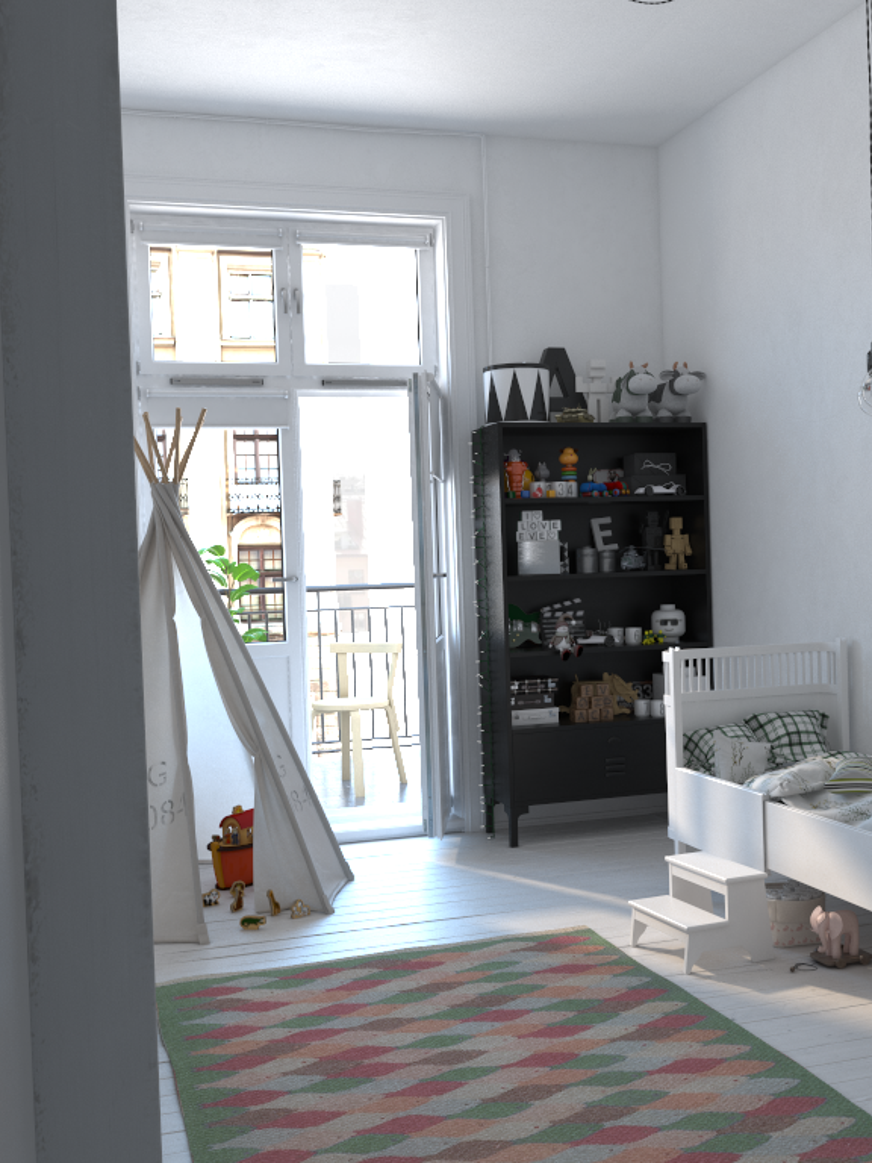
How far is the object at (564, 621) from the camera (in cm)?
564.1
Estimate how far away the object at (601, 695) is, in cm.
566.1
